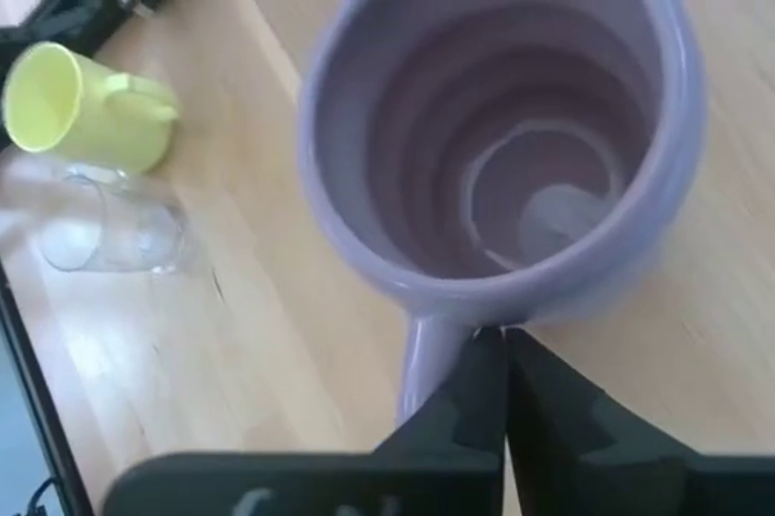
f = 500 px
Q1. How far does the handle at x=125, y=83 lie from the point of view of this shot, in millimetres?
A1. 392 mm.

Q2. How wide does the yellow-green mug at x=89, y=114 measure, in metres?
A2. 0.079 m.

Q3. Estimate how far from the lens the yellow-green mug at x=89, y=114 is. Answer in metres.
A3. 0.381 m.

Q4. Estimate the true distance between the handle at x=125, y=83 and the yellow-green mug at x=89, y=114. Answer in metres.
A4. 0.036 m.

